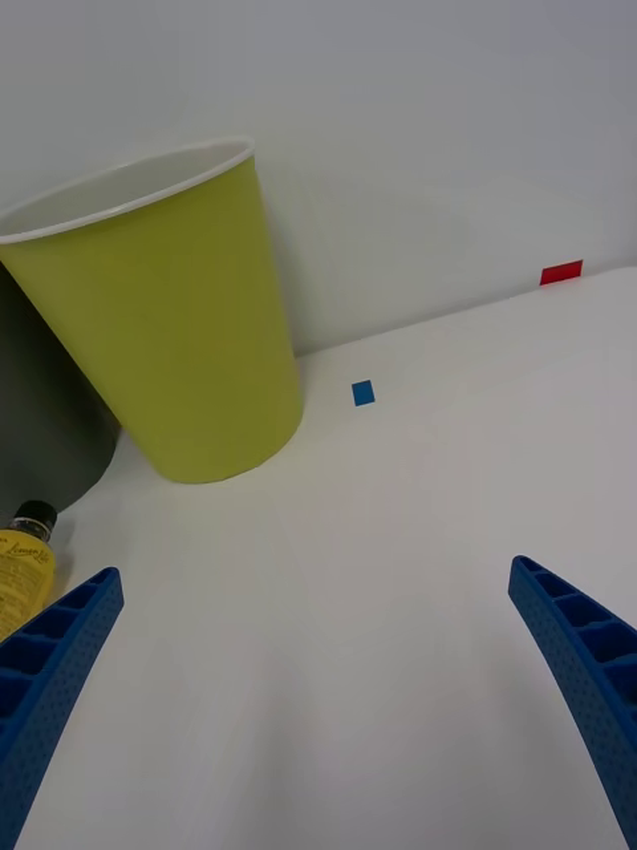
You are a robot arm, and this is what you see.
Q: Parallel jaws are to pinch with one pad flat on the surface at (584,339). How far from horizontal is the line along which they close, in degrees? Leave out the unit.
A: 90
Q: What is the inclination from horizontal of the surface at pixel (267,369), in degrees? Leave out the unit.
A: 83
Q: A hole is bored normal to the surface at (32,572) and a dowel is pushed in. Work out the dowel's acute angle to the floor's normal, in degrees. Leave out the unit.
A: 75
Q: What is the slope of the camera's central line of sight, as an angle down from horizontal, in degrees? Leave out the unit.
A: 36
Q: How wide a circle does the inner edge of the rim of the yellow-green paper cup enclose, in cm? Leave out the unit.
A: 18.2
